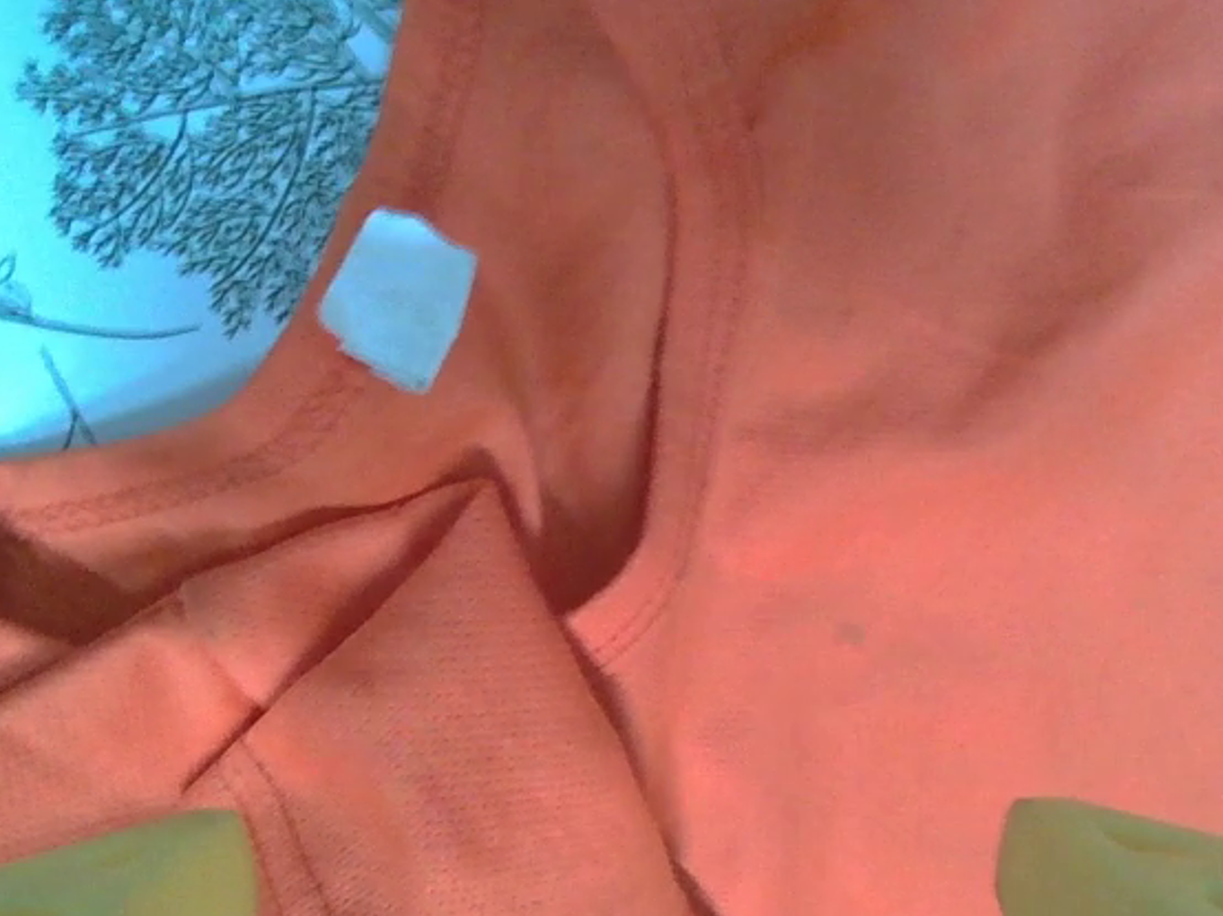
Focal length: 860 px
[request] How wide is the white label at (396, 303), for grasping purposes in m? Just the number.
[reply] 0.02
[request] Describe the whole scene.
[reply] Folded and wrinkled orange-red fabric with stitched, curved edges fills most of the view, with a small pale label near the upper left. A bright blue surface with dark, branching plant designs shows in the top left corner. Two greenish gripper fingertips poke in at the bottom corners.
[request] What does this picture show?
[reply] It shows a close-up of a creased orange-red garment with a small pale tag, lying on a blue surface with a plant pattern.
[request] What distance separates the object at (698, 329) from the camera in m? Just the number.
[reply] 0.16
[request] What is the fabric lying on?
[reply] It's on a light blue surface with a dark, branching plant design.
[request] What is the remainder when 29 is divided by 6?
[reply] The remainder is 5, since 6 times 4 is 24.
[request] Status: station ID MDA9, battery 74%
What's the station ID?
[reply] It's MDA9.
